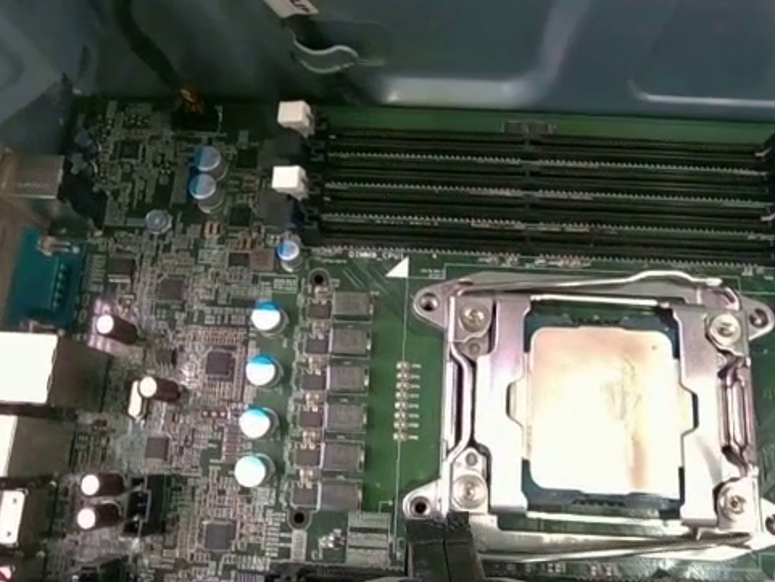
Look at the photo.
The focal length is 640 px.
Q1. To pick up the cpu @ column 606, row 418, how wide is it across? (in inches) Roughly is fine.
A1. 2

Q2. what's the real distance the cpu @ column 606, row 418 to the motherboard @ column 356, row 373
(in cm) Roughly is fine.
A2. 7

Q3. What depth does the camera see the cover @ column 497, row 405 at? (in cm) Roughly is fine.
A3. 17

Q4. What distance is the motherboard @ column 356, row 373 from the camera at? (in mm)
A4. 173

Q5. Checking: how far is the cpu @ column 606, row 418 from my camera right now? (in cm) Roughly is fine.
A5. 17

